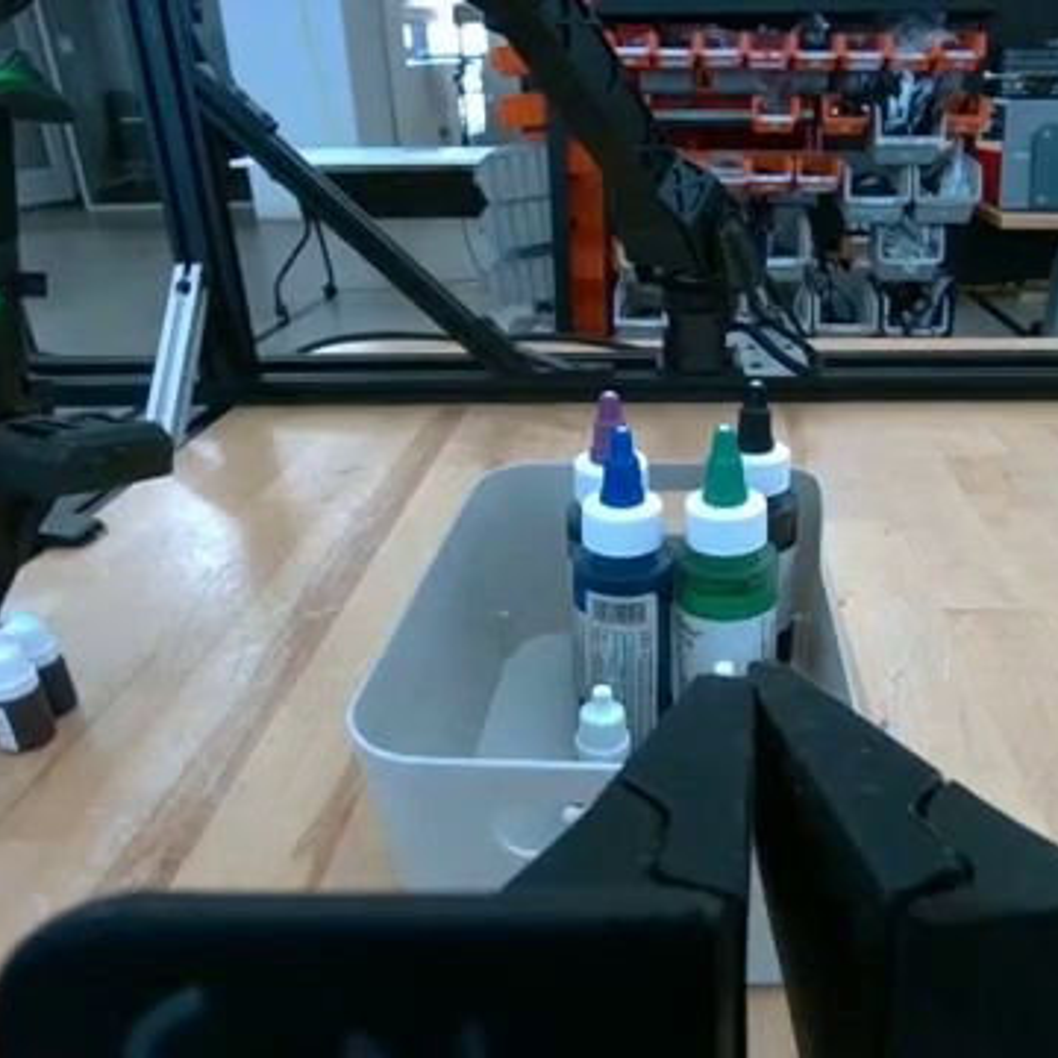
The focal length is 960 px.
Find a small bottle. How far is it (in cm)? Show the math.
Position in the image: (24, 630)
Edge pixels: (15, 614), (74, 706)
Span in pixels = sqrt((74 - 15)**2 + (706 - 614)**2) = 109 px
Physical span ~ 4.3 cm
Distance = focal length * physical span / span in pixels = 960 * 4.3 / 109 = 37.9 cm
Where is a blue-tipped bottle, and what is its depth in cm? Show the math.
Position in the image: (621, 556)
Edge pixels: (574, 584), (671, 584)
Span in pixels = 671 - 574 = 97 px
Physical span ~ 3.3 cm
Distance = focal length * physical span / span in pixels = 960 * 3.3 / 97 = 32.7 cm
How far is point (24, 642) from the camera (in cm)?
36.2
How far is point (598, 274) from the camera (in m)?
2.542
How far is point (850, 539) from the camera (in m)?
0.510
